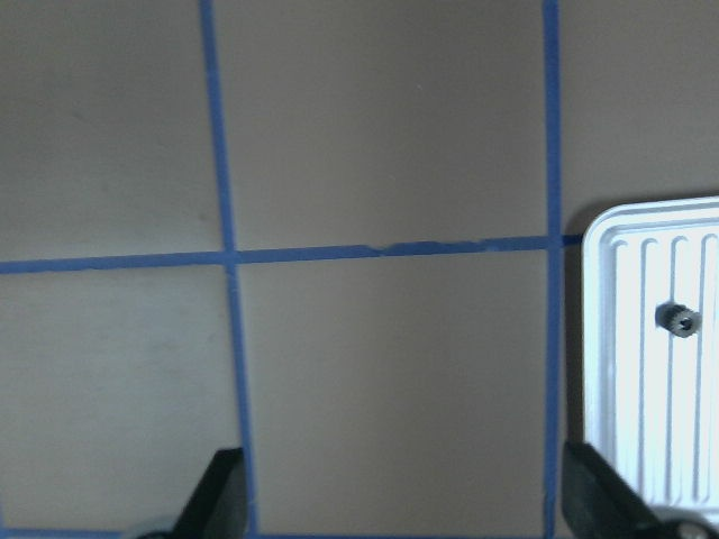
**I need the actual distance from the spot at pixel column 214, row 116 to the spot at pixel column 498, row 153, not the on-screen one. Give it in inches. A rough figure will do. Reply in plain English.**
Roughly 8 inches.

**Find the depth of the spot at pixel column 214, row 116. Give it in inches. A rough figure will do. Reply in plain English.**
Its depth is about 15 inches.

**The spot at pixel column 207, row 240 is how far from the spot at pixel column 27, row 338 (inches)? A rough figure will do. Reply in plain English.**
Somewhere around 7 inches.

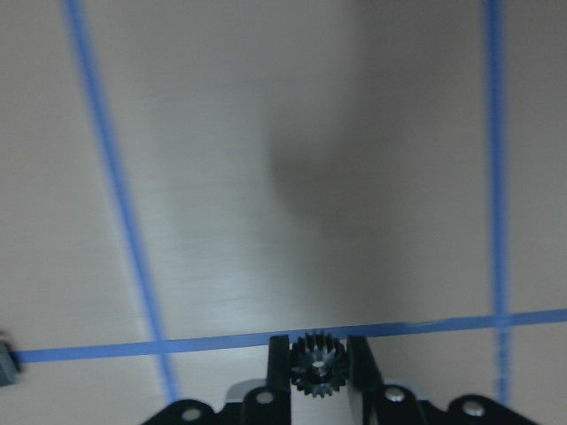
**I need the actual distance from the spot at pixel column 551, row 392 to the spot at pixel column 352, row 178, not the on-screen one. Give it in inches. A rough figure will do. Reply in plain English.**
Roughly 9 inches.

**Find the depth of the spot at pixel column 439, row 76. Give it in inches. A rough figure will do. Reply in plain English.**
Its depth is about 10 inches.

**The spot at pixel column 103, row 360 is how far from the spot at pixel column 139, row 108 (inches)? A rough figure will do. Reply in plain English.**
Somewhere around 7 inches.

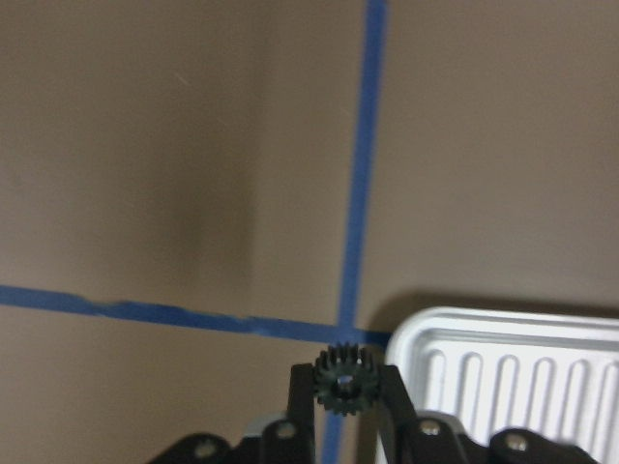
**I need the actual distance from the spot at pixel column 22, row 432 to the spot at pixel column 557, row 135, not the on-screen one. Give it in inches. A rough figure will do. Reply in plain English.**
Roughly 13 inches.

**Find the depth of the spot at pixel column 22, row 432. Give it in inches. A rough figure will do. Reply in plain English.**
Its depth is about 9 inches.

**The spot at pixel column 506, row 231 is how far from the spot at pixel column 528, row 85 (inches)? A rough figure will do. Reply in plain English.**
Somewhere around 3 inches.

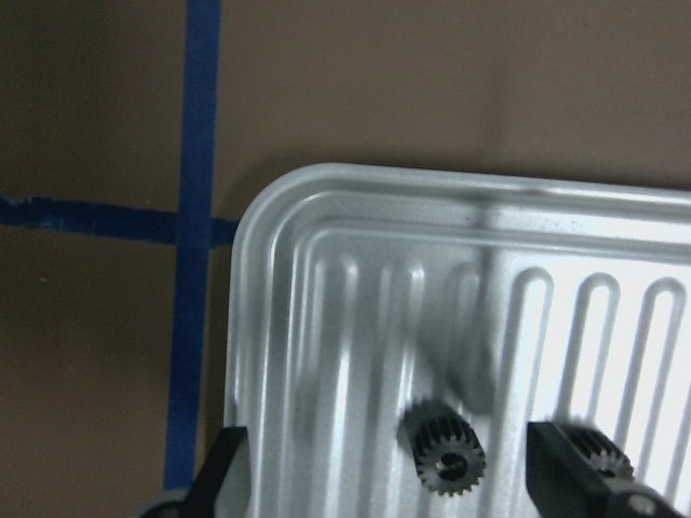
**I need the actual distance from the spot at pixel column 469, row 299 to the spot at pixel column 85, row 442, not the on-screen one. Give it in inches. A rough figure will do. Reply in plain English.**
Roughly 5 inches.

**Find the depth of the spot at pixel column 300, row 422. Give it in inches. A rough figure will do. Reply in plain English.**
Its depth is about 7 inches.

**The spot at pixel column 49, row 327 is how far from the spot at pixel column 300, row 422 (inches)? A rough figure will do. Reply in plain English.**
Somewhere around 4 inches.

